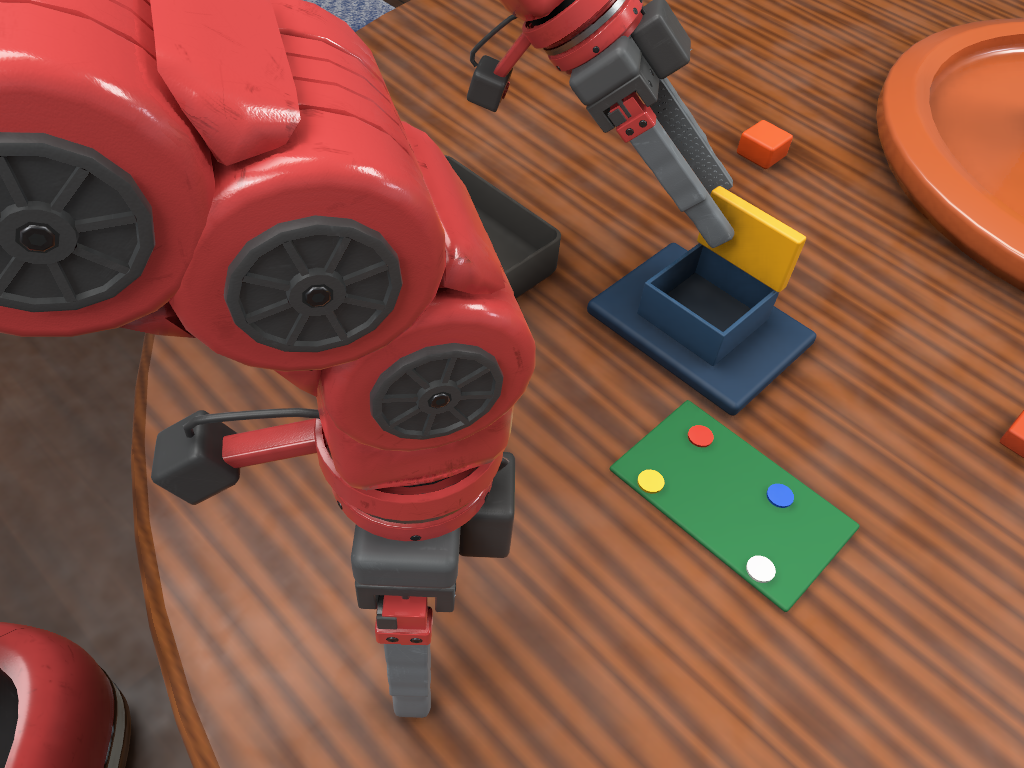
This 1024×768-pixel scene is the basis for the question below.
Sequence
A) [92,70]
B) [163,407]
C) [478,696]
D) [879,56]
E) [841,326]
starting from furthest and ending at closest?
[879,56] > [841,326] > [163,407] > [478,696] > [92,70]

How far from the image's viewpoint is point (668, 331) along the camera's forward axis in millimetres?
590

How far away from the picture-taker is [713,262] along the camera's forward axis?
0.614 m

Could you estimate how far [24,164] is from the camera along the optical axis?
157mm

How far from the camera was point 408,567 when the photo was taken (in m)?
0.319

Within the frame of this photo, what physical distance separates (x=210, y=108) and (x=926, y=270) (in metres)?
0.630

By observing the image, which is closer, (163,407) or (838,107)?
(163,407)

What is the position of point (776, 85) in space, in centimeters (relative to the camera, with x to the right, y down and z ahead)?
(25.3, -28.5, 83.1)

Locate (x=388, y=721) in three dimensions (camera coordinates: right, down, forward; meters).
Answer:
(-0.061, 0.166, 0.428)

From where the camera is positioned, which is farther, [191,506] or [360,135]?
[191,506]

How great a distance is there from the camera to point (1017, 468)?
1.817 ft

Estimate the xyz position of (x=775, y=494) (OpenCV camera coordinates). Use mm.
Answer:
(158, 66, 522)

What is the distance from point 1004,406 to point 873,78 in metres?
0.411

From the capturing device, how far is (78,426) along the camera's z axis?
145.6 centimetres

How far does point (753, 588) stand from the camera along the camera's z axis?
1.599 feet

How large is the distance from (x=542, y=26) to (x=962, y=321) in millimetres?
377

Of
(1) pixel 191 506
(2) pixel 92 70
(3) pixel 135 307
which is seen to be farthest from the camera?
(1) pixel 191 506

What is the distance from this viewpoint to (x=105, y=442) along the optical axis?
1439 mm

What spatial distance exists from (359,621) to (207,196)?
0.328 meters

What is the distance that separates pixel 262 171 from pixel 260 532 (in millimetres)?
349

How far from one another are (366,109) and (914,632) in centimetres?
42.4

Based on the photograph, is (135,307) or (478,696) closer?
(135,307)

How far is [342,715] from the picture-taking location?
428mm
